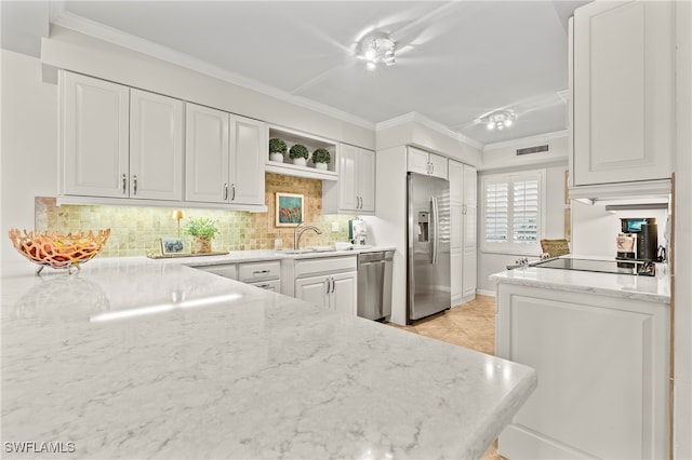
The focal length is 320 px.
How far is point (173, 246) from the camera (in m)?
2.744
